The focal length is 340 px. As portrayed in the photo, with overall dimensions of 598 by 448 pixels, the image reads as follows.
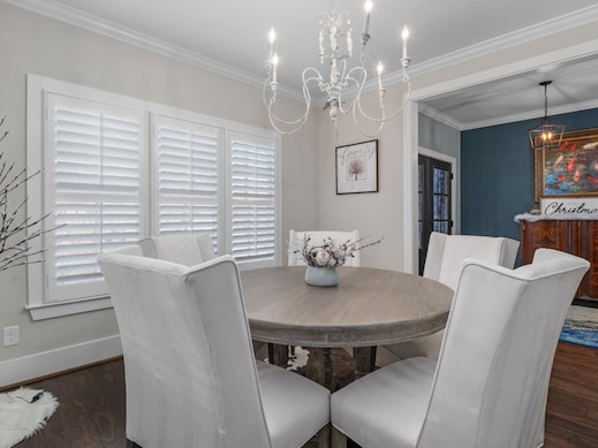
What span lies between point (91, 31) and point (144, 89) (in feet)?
1.67

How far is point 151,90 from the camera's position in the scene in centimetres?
282

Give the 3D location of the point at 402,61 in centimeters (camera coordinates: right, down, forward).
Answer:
(48, -76, 157)

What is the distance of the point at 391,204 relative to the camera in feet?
11.8

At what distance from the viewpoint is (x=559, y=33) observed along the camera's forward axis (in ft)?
8.41

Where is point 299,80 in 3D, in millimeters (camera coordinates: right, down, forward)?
(0, -1554, 3636)

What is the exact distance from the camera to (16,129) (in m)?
2.20

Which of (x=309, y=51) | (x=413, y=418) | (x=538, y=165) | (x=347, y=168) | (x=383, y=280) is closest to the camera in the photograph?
(x=413, y=418)

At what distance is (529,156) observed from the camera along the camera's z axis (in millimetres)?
4958

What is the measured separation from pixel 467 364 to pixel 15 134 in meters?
2.81

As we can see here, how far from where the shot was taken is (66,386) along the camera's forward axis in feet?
7.25

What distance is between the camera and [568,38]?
2.53m

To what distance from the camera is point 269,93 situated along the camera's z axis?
143 inches

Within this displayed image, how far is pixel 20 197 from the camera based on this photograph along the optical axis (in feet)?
7.28

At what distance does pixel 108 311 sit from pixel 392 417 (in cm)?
234

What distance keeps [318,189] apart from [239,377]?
349 centimetres

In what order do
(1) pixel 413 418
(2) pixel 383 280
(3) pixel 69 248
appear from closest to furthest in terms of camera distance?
(1) pixel 413 418
(2) pixel 383 280
(3) pixel 69 248

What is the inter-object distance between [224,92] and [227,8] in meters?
1.02

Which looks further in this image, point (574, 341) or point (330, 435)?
point (574, 341)

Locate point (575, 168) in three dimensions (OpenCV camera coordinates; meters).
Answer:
(3.70, -0.74, 4.59)

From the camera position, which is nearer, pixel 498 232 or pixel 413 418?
pixel 413 418

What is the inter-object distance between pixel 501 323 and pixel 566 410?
1.74m
